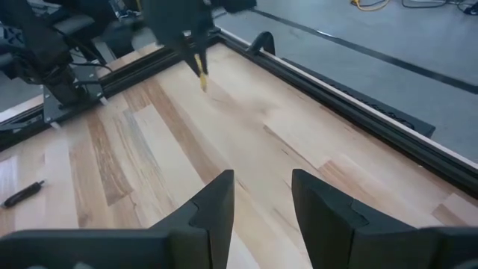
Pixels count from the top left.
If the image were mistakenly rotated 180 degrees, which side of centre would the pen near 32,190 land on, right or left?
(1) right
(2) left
(1) right
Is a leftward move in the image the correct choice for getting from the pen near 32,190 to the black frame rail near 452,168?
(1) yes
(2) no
(2) no
